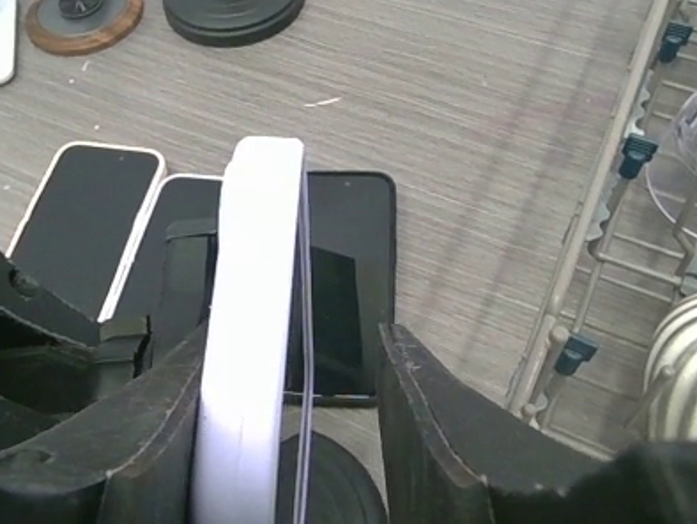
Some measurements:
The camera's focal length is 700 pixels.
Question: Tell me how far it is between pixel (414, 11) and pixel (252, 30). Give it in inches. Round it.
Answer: around 5 inches

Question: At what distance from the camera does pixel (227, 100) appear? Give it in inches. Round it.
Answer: around 19 inches

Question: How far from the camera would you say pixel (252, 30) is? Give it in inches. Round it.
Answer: around 20 inches

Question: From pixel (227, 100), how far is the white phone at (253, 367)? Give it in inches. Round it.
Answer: around 16 inches

